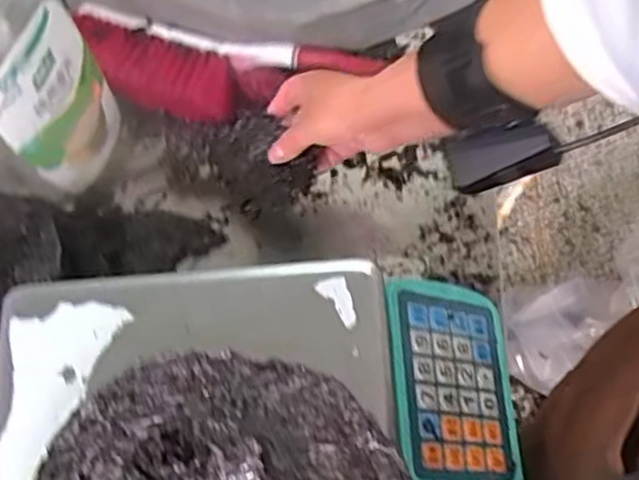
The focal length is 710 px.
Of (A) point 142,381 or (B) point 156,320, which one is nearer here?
(A) point 142,381

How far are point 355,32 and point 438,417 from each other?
0.424m

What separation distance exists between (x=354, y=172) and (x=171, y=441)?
1.262ft

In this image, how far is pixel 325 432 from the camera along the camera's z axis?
36.6 cm

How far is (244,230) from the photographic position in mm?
677

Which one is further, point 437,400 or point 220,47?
point 220,47

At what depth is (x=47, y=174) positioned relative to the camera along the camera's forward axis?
67.4 cm

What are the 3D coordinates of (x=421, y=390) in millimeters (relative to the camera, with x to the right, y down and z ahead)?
(63, 93, 429)

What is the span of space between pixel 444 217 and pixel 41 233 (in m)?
0.352

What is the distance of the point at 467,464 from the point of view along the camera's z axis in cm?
42.1

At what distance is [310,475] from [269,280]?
0.132 m

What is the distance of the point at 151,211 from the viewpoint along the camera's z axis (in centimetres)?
70.3

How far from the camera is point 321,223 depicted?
0.692 m

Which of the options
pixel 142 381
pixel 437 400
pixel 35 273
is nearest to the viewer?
pixel 142 381

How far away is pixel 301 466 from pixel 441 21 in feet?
1.805

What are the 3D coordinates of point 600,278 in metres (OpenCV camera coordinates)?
(0.540, 0.077, 1.347)

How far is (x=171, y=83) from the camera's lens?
0.721m

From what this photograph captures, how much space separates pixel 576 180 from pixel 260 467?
1257 millimetres

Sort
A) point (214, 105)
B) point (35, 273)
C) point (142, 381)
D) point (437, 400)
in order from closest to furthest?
1. point (142, 381)
2. point (437, 400)
3. point (35, 273)
4. point (214, 105)

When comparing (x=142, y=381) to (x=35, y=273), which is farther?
(x=35, y=273)

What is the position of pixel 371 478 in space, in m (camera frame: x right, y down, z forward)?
(0.027, 0.123, 0.354)

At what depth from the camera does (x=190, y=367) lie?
0.389m

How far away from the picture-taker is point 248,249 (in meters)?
0.680
